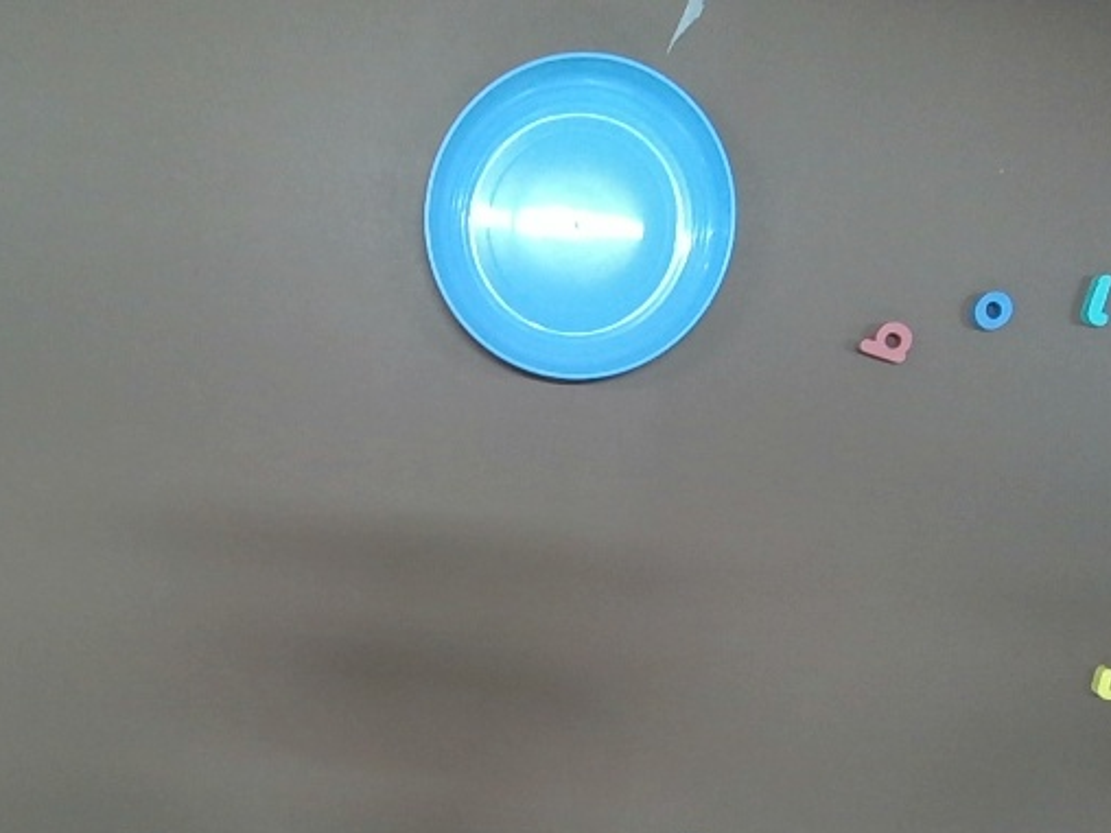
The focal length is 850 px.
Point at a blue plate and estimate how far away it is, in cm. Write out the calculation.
Location: (582, 186)
Opposite edges: (467, 329), (693, 103)
Size in the image = sqrt((693 - 467)**2 + (329 - 103)**2) = 320 px
Physical size ~ 19.5 cm
Distance = focal length * physical size / size in the image = 850 * 19.5 / 320 = 51.8 cm
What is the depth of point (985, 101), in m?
0.542
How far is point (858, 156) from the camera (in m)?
0.549
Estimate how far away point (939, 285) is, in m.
0.567
